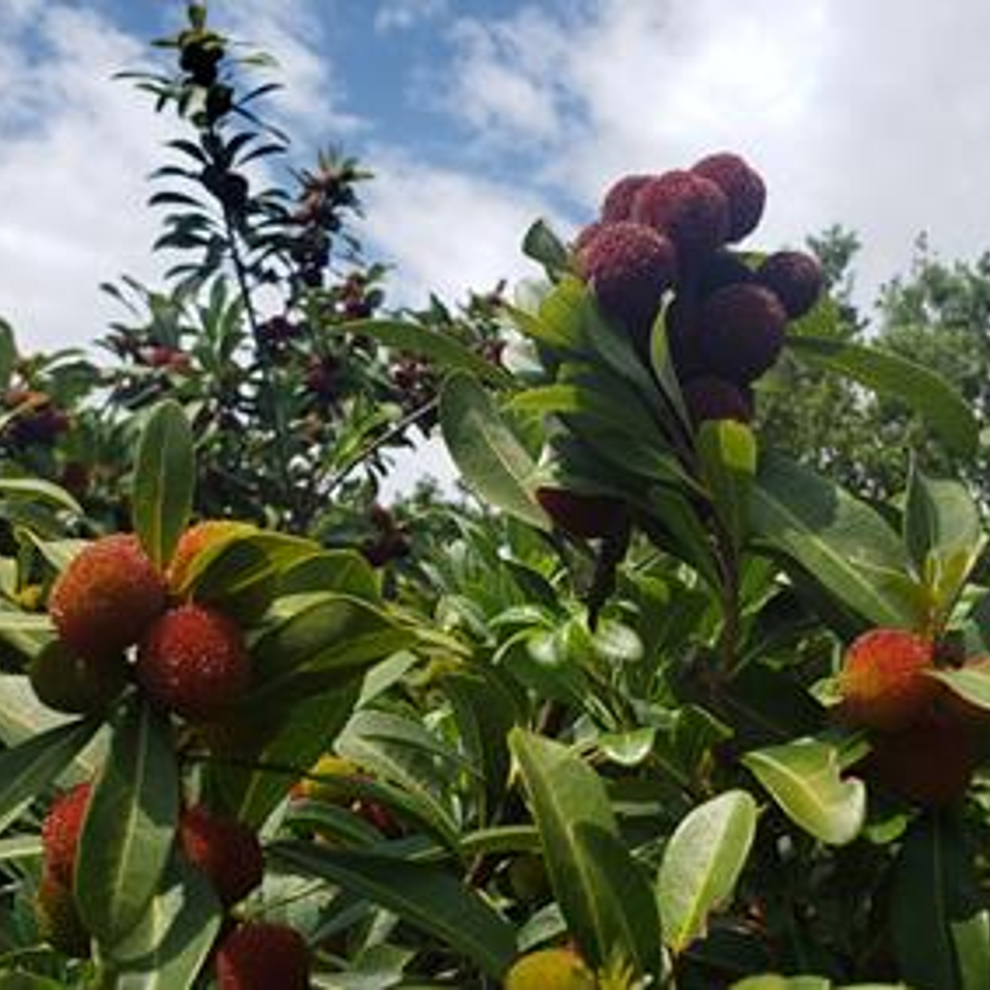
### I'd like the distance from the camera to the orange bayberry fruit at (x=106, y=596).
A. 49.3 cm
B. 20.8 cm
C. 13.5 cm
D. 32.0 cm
A.

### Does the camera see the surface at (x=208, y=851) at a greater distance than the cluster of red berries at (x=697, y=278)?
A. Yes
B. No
B.

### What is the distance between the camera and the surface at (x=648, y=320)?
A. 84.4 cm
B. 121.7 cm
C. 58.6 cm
C.

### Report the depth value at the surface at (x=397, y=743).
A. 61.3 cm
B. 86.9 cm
A.

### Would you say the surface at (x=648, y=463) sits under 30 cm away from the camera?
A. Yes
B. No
B.

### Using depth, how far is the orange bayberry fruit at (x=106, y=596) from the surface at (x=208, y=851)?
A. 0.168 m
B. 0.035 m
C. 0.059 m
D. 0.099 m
C.

